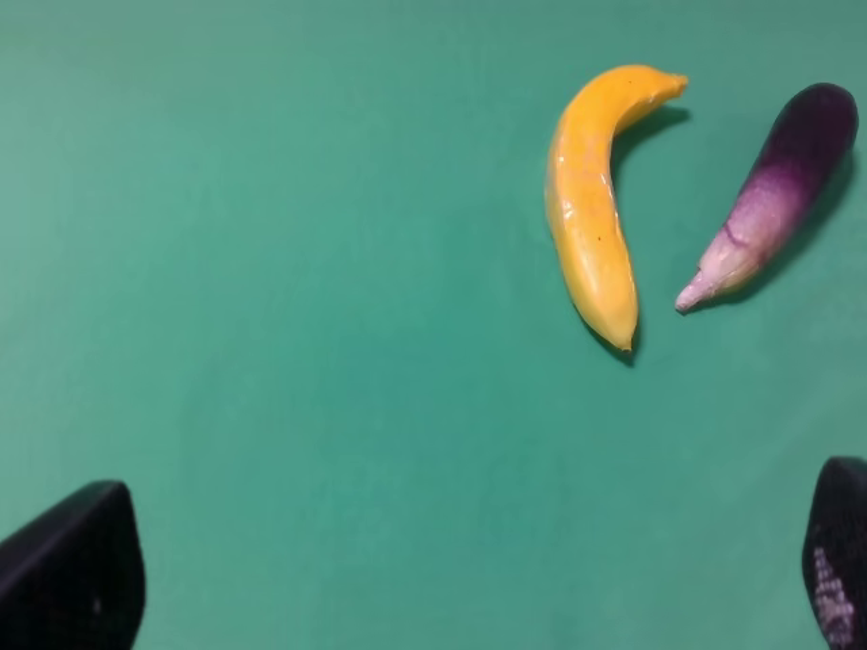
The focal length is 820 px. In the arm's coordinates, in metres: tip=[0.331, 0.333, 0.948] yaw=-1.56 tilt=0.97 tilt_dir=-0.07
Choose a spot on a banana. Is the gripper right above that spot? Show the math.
Banana: pixel (625, 94)
Where the gripper would land: below the picture
Gap right in the picture ≈ 0.120 m
Gap up in the picture ≈ 0.308 m
Picture right, in the arm's axes = (cos(yaw), sin(yaw)) = (cos(-1.56), sin(-1.56)) = (0.011, -1.000)
Picture up, in the arm's axes = (-sin(yaw), cos(yaw)) = (1.000, 0.011)
Move = gap right × picture right + gap up × picture up = 0.120 × (0.011, -1.000) + 0.308 × (1.000, 0.011) = (0.309, -0.117) m
Target = tip + move = (0.331, 0.333) + (0.309, -0.117) = (0.640, 0.216) m
Distance to move = √(0.309² + (-0.117)²) = 0.330 m
Lined up (within 0.02 m)? 0.330 ≥ 0.02, so no
